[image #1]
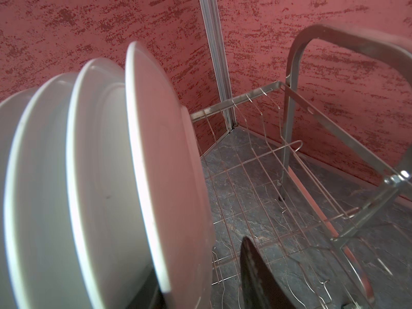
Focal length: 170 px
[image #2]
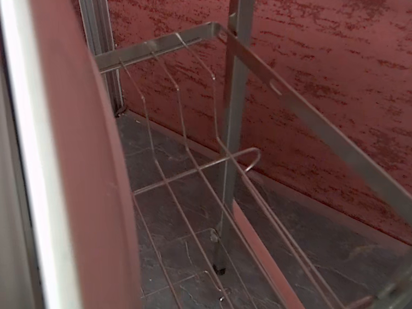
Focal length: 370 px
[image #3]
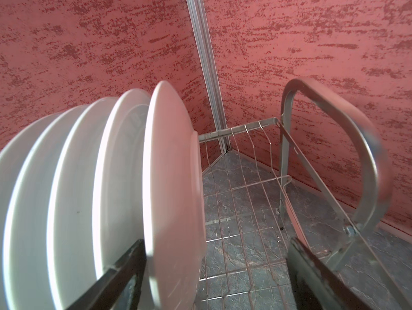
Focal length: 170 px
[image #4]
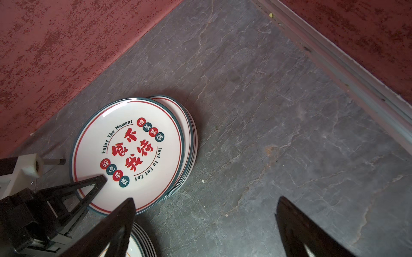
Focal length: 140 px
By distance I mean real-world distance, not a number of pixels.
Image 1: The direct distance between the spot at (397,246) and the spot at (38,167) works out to 57.9cm.
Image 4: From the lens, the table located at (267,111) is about 26.0cm away.
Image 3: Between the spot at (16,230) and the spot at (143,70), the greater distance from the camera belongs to the spot at (143,70).
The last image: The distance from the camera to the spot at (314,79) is 24.5cm.
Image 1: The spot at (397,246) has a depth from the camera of 36.6cm.
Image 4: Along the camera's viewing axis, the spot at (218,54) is 32.8cm out.
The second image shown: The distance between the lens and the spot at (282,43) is 47.1cm.
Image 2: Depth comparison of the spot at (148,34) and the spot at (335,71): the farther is the spot at (148,34).
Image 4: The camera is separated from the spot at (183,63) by 35.8cm.
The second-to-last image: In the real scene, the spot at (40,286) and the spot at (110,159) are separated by 6.4cm, point to point.
